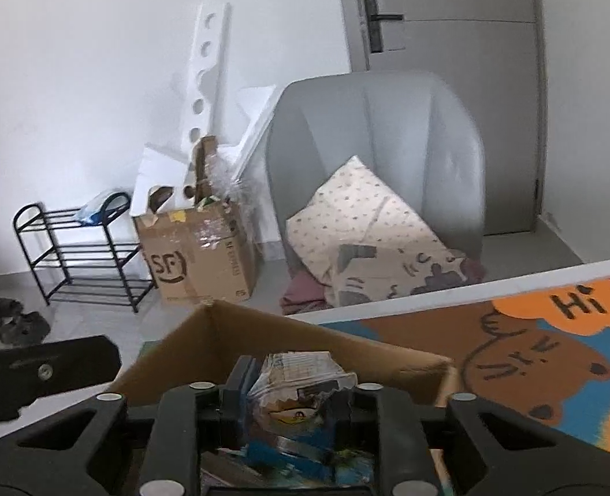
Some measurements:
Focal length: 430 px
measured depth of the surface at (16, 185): 6.1 feet
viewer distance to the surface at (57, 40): 5.0 feet
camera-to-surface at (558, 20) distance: 4.4 feet
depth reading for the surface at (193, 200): 5.3 feet
